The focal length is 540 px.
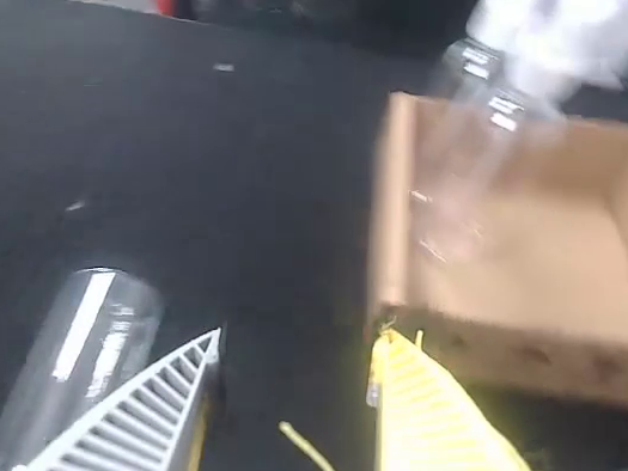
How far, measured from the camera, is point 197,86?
1.269 feet

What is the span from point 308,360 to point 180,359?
0.490 feet

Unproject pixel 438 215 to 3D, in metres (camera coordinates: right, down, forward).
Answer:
(0.071, -0.011, 0.317)

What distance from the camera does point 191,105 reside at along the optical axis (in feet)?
1.222

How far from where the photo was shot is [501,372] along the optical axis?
0.244 m

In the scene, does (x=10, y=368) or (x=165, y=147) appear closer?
(x=10, y=368)

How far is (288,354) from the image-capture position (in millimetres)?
256

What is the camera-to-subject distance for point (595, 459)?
236mm

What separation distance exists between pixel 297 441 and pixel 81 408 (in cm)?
8.9

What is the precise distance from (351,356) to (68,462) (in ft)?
0.610

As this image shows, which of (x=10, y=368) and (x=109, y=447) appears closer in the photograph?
(x=109, y=447)

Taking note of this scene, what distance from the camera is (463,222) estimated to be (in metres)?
0.317

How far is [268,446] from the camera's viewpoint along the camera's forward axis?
226 mm

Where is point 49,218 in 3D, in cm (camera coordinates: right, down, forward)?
(-14.6, -1.0, 29.4)

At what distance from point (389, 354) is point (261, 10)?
20.52 inches

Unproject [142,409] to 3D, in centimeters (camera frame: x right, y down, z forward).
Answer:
(-3.0, 3.1, 9.5)

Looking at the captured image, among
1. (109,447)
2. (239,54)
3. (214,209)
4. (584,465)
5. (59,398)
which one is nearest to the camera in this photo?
(109,447)

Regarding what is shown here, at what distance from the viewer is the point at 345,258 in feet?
0.969

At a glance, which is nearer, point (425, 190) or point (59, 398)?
point (59, 398)

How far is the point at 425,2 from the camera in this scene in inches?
21.57

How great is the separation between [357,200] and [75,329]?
175 millimetres

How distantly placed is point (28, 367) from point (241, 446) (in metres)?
0.102

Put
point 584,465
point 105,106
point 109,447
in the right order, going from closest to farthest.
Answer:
point 109,447 < point 584,465 < point 105,106
